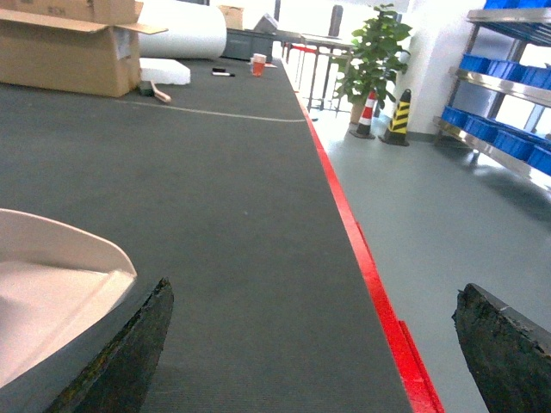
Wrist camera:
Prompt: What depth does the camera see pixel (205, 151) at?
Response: 97.5 cm

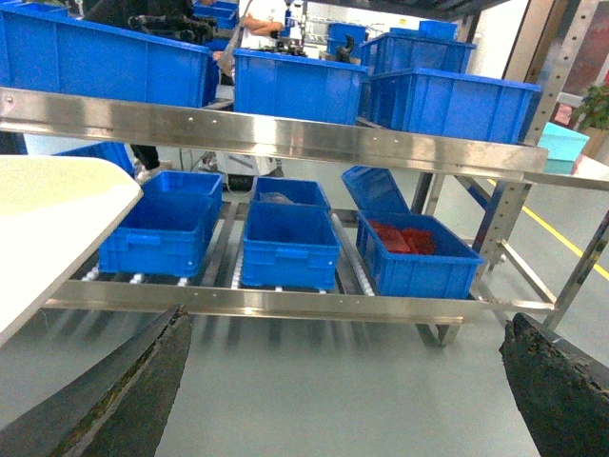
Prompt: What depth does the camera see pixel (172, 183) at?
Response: 200.9 cm

